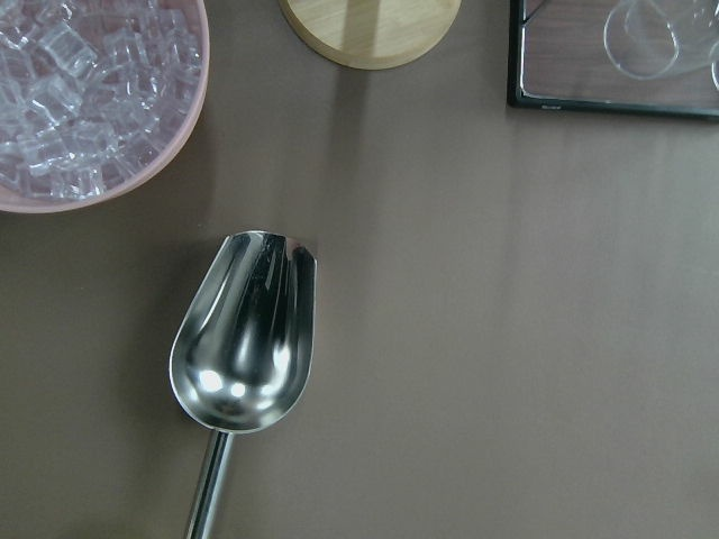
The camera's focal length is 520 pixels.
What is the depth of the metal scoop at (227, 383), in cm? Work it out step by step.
Actual size ≈ 9.3 cm
Endpoints: (169, 358), (287, 410)
Size in pixels = √((287 − 169)² + (410 − 358)²) = 129 px
Distance = focal length × actual size ÷ size in pixels = 520 × 9.3 ÷ 129 = 37.5 cm
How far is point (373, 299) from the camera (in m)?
0.420
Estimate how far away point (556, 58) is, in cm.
43.4
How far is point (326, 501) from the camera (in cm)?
41.5
